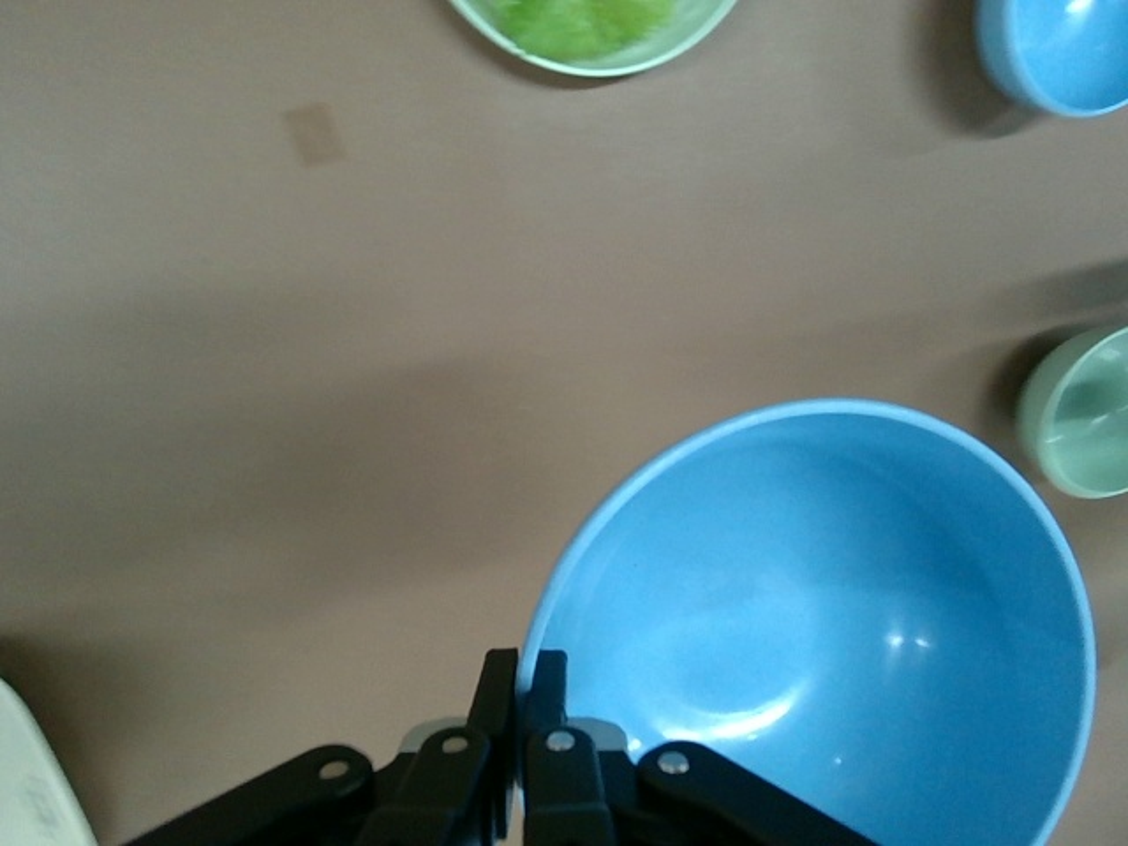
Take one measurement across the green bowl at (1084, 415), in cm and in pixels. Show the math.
Real size ≈ 11.9 cm
Edges: (1072, 339), (1072, 496)
Apparent size = 496 - 339 = 157 px
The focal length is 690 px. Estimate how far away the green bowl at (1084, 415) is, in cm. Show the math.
Distance = focal length * real size / apparent size = 690 * 11.9 / 157 = 52.3 cm
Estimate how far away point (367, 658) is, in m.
0.50
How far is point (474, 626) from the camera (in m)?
0.51
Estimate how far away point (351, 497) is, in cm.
45.2
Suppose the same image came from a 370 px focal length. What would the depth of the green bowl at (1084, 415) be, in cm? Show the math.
Distance = focal length * real size / apparent size = 370 * 11.9 / 157 = 28.0 cm
